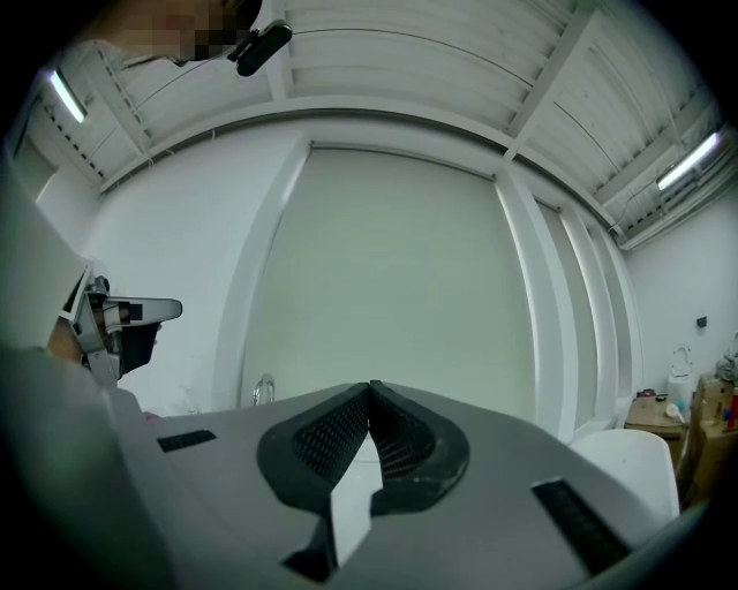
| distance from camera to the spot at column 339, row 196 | 0.90 meters |
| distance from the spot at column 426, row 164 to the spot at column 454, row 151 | 0.26 meters |
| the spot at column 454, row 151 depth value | 1.02 meters |
